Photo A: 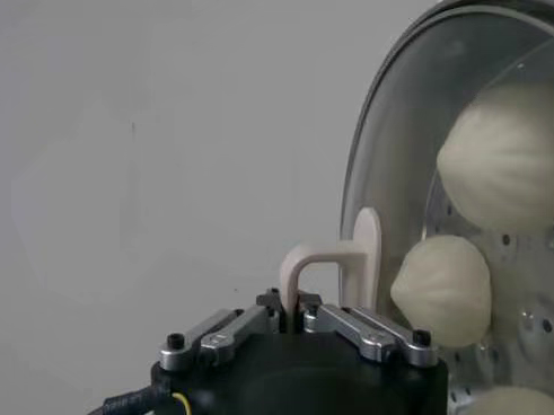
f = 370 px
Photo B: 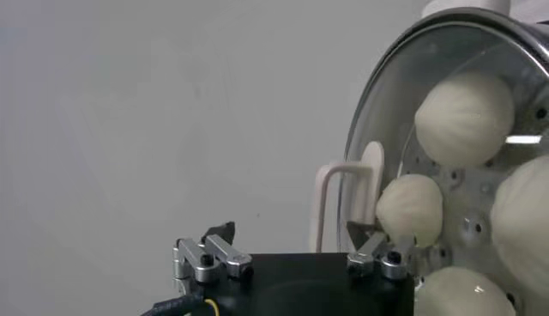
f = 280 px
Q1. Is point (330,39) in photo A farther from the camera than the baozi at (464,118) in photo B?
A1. yep

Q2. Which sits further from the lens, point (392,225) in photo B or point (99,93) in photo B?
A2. point (99,93) in photo B

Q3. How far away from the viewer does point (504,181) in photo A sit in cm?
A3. 17cm

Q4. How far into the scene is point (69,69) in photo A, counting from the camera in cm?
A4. 47cm

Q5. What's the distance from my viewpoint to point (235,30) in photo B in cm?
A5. 52cm

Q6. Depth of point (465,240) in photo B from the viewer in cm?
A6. 24cm

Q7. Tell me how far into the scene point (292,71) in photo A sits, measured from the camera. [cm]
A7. 49cm

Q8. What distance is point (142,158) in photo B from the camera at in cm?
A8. 53cm

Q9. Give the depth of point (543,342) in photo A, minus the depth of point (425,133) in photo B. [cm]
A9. -4cm

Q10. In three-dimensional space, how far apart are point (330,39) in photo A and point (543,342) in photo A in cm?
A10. 42cm

